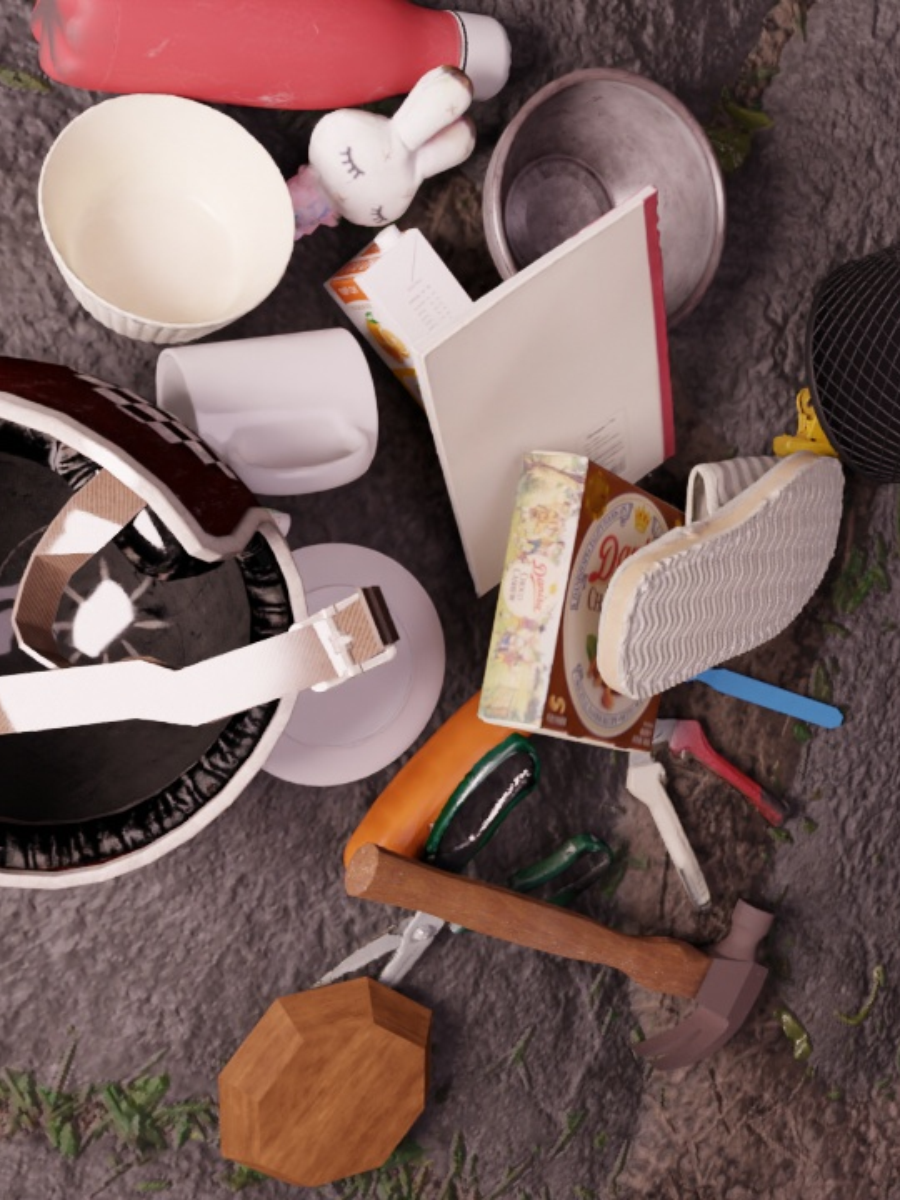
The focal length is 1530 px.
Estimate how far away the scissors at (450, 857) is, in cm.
88.2
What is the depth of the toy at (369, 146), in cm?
78.8
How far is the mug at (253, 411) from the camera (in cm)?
75.8
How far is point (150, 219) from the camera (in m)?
0.700
